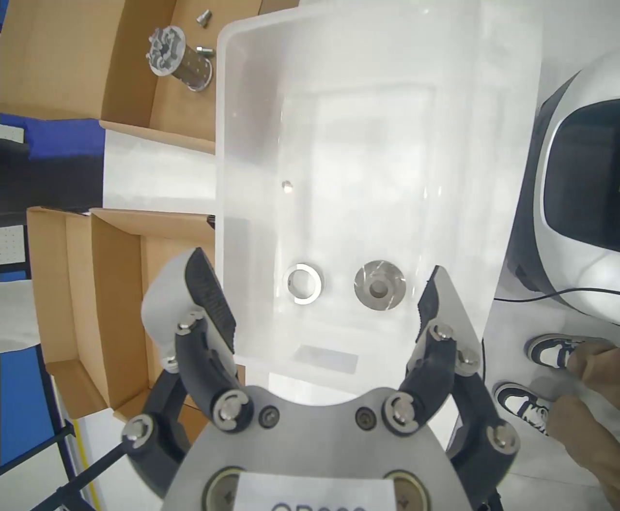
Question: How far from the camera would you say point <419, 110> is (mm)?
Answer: 227 mm

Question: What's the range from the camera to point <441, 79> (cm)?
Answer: 21.6 cm

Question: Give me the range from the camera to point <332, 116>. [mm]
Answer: 253 mm

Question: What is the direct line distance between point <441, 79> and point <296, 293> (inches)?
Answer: 10.8 in

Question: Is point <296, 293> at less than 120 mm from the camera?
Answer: no

